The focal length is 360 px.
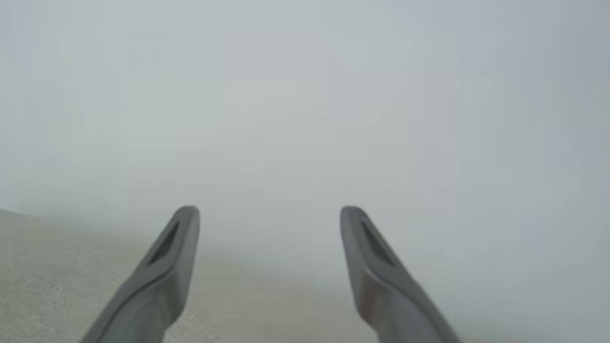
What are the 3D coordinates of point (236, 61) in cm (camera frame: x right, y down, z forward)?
(-10.8, -17.2, 56.0)

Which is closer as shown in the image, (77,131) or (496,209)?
(496,209)

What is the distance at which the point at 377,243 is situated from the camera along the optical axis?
92mm

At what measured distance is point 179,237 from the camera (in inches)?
3.53

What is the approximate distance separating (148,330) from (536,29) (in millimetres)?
540

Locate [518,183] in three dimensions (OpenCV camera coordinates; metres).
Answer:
(0.287, 0.016, 0.512)

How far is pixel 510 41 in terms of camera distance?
47.2 cm

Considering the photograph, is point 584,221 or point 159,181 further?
point 159,181

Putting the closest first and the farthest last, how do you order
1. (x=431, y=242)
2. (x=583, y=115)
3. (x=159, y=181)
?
(x=583, y=115) < (x=431, y=242) < (x=159, y=181)

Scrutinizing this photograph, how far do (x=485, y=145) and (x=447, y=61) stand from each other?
0.124 metres

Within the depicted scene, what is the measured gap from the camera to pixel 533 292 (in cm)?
54.5

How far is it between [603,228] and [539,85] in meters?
0.212

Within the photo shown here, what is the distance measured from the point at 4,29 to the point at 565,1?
3.050 ft

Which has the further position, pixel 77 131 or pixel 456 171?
pixel 77 131

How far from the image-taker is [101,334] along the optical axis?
60 mm

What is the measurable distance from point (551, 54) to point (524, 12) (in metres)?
0.060

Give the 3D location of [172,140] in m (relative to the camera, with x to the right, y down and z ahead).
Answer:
(-0.240, -0.058, 0.626)

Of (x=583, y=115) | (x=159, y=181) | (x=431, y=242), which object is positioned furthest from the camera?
(x=159, y=181)

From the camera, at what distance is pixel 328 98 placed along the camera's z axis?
0.542 m

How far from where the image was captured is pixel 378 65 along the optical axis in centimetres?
51.4

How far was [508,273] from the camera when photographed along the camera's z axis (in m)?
0.546

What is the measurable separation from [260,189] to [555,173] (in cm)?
41.7

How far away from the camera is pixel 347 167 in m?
0.562
